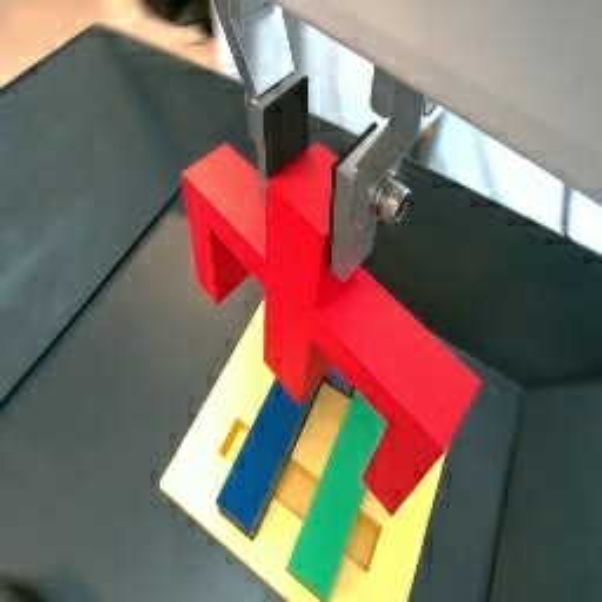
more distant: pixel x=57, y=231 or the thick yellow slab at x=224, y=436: pixel x=57, y=231
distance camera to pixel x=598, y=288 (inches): 13.5
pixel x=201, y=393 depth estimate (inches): 17.3
